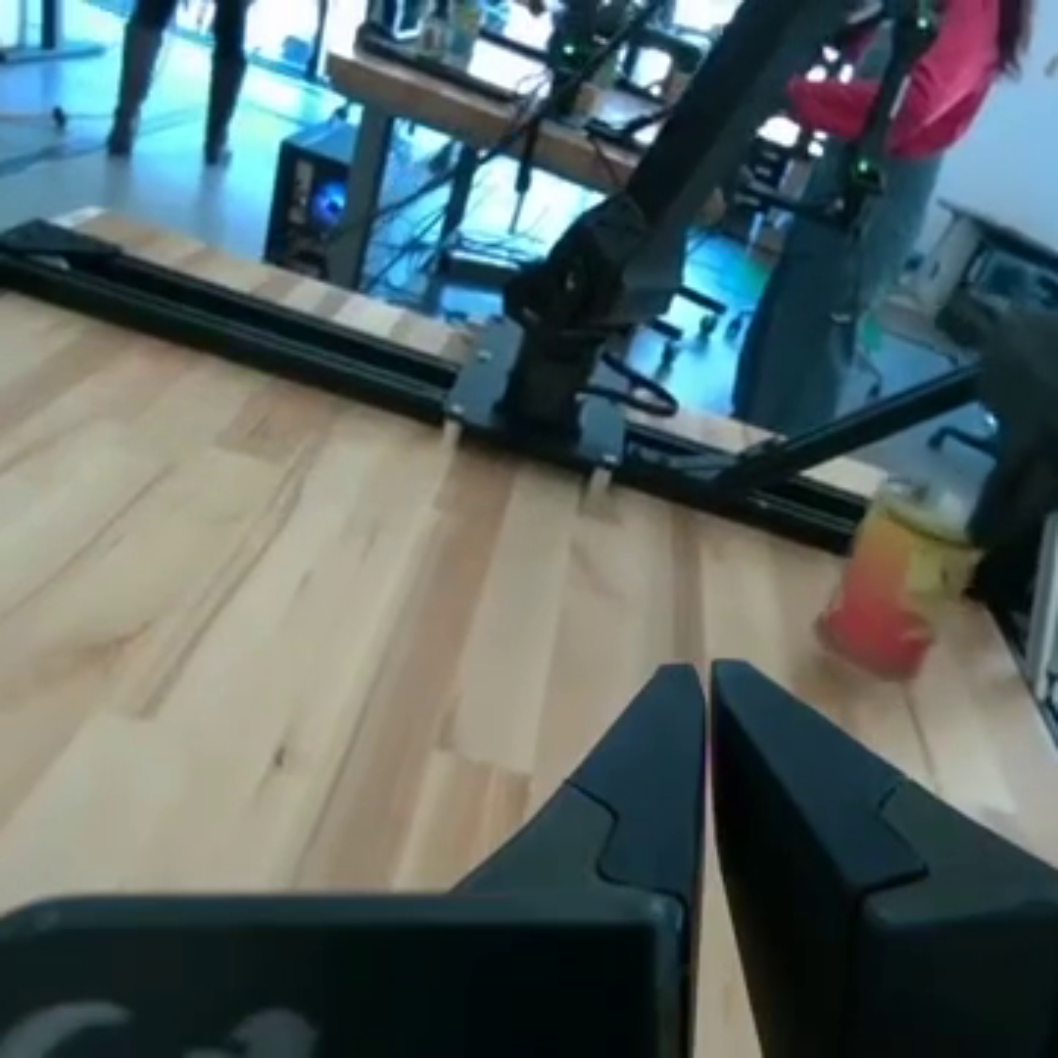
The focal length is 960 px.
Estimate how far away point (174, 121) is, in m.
3.942
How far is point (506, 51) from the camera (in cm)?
228.1
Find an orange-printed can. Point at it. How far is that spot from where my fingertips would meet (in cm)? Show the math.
Where the fingertips would meet: pixel (702, 706), depth ≈ 11.0 cm
Orange-printed can: pixel (915, 559), depth ≈ 52.9 cm
Forward = object depth - fingertip depth = 52.9 - 11.0 = 41.9 cm
Right of the fingertips ≈ 15.7 cm
Down from the fingertips ≈ -0.8 cm
Total distance = √(forward² + right² + down²) = √(41.9² + 15.7² + (-0.8)²) = 44.8 cm
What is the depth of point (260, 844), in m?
0.347
